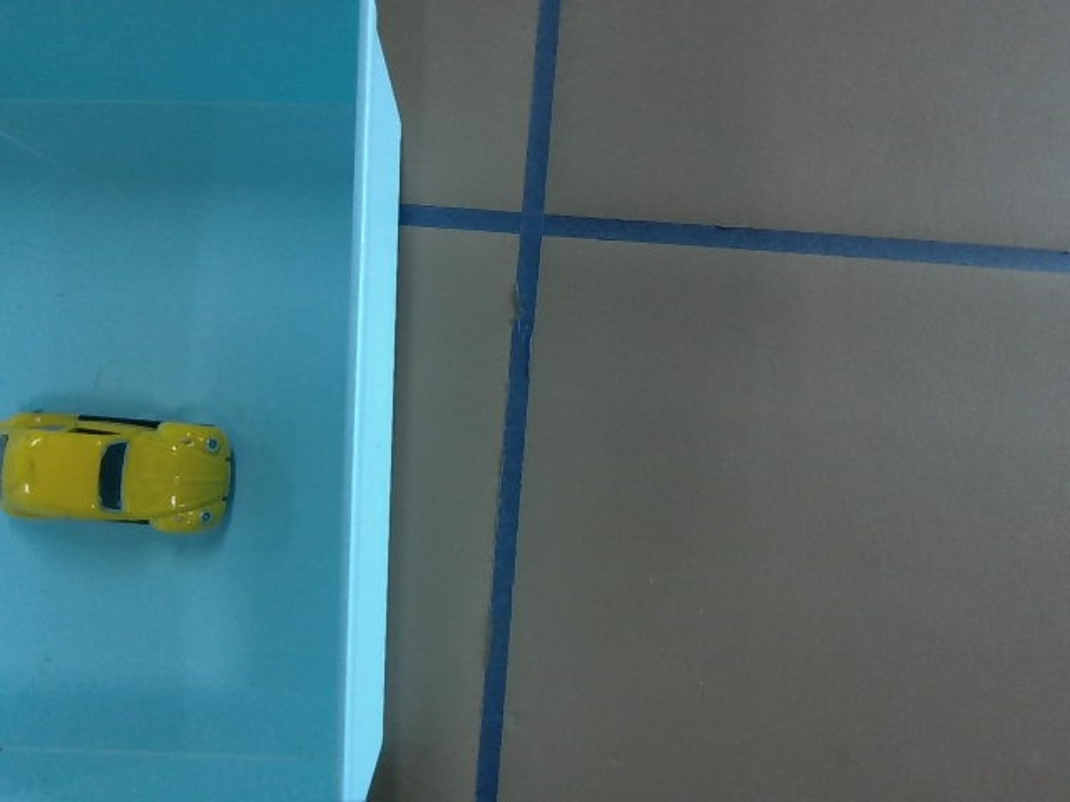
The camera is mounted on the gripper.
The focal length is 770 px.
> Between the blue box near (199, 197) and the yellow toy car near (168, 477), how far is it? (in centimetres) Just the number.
13.3
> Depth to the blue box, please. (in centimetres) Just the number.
36.5
